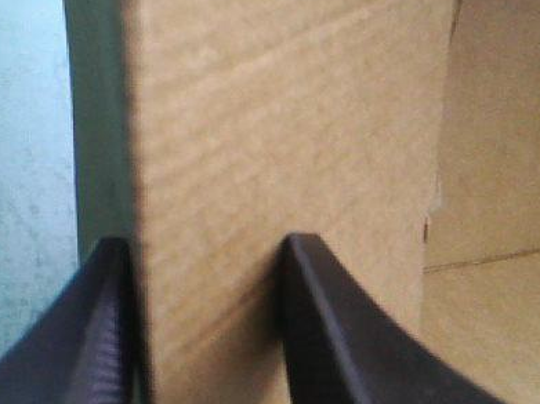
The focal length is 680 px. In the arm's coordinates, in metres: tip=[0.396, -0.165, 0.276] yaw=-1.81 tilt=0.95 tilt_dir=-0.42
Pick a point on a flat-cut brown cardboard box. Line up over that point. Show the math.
Flat-cut brown cardboard box: at (299, 0)
Where the gripper would land: (211, 287)
Offset right in the image ≈ 0.005 m
Offset up in the image ≈ 0.033 m
Image right, in the arm's axes = (cos(yaw), sin(yaw)) = (cos(-1.81), sin(-1.81)) = (-0.237, -0.972)
Image up, in the arm's axes = (-sin(yaw), cos(yaw)) = (0.972, -0.237)
Move = offset right * image right + offset up * image up = 0.005 * (-0.237, -0.972) + 0.033 * (0.972, -0.237) = (0.031, -0.013) m
New position = tip + move = (0.396, -0.165) + (0.031, -0.013) = (0.427, -0.178) m
Length of the move = sqrt(0.031^2 + (-0.013)^2) = 0.034 m
Lined up already (within 0.02 m)? 0.034 >= 0.02, so no
